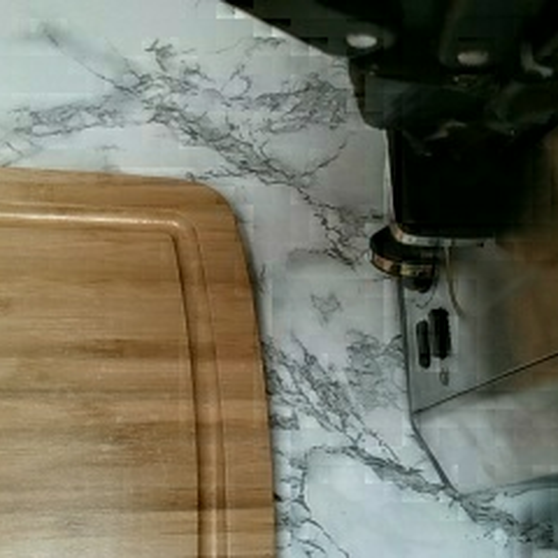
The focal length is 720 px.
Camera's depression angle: 71 degrees
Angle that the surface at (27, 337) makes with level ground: 1 degree
